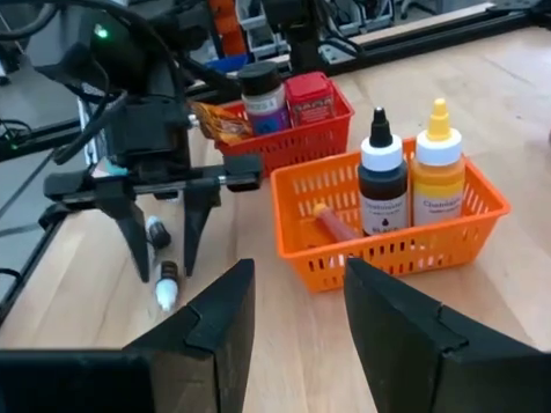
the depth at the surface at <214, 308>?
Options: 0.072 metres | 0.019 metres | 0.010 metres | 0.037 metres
0.072 metres
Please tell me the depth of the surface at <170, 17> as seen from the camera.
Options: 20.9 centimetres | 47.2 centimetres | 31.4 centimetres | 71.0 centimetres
31.4 centimetres
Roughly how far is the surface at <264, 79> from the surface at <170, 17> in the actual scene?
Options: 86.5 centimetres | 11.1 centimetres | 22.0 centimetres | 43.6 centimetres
11.1 centimetres
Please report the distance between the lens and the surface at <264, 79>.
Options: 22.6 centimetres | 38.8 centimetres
38.8 centimetres
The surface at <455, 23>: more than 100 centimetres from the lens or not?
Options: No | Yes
No
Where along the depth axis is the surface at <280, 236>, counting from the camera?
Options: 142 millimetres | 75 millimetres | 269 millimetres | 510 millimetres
269 millimetres
